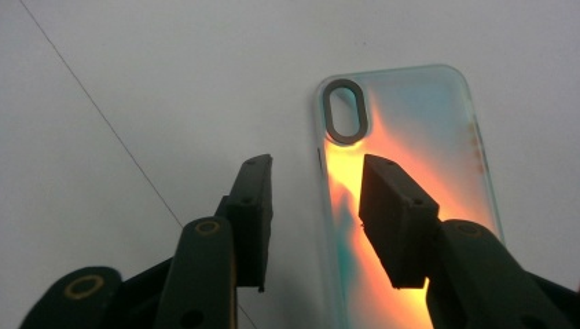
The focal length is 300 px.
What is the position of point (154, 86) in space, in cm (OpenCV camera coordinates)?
(-7.2, -4.1, 15.7)

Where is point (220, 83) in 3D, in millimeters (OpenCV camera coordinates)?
(-36, -43, 157)

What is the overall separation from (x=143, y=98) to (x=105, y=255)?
80mm

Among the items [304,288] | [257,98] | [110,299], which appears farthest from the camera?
[257,98]

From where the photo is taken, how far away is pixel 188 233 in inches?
2.70

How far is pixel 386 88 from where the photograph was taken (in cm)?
15.3

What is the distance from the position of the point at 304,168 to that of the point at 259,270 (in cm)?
7.4

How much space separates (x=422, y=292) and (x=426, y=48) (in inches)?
4.76

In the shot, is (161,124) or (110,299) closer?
(110,299)

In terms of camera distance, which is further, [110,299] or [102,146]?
[102,146]

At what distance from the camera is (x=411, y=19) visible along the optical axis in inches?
6.34

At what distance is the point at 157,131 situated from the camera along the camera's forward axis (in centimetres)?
15.2

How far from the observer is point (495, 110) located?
148mm

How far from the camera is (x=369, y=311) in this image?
130 mm

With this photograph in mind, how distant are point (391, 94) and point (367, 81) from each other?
0.013 m

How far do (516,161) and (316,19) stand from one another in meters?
0.123

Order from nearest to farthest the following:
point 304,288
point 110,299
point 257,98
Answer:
point 110,299 → point 304,288 → point 257,98

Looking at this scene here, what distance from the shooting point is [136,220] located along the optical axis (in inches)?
5.61

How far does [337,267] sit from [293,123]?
0.072m

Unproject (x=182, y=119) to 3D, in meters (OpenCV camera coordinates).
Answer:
(-0.055, -0.023, 0.153)

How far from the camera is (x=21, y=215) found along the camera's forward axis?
14.5 cm

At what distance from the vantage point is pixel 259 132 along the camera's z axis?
0.150 meters
